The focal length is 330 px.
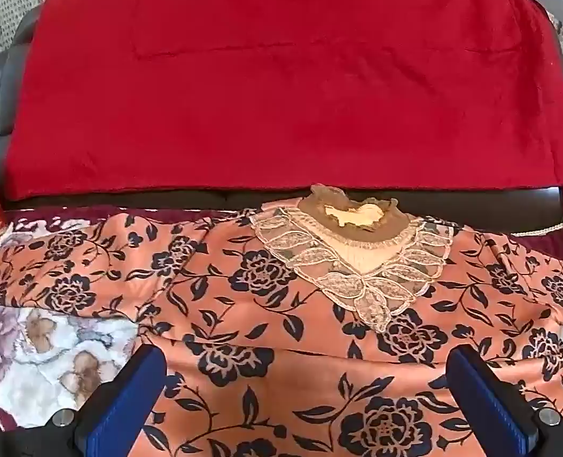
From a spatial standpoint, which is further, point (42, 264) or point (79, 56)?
point (79, 56)

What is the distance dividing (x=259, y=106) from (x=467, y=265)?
1.300 ft

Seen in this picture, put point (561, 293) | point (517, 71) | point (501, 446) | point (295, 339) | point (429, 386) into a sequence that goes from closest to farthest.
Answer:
1. point (501, 446)
2. point (429, 386)
3. point (295, 339)
4. point (561, 293)
5. point (517, 71)

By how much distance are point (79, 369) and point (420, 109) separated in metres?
0.602

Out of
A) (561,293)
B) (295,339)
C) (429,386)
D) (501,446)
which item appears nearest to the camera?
(501,446)

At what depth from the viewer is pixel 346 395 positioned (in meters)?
0.234

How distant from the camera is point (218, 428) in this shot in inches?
8.88

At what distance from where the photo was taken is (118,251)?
1.274 ft

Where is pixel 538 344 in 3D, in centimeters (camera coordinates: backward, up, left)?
(-25.7, -12.1, -27.6)

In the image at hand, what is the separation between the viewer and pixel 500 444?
58 millimetres

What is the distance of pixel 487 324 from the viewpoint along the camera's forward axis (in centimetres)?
29.7

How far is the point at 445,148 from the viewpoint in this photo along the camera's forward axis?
1.596ft

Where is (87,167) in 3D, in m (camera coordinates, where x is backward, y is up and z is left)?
(-0.533, 0.120, 0.365)

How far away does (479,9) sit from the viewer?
17.63 inches

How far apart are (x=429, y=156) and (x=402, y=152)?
0.046m

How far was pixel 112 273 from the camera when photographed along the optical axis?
0.370 meters

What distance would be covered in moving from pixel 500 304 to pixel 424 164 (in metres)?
0.260

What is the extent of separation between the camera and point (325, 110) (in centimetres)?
50.4

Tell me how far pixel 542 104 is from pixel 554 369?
0.495 meters

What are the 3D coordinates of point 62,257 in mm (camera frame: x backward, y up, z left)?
(-380, -34, 304)

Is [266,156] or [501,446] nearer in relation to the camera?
[501,446]

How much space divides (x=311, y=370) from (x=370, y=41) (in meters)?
0.516

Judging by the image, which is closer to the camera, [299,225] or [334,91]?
[299,225]
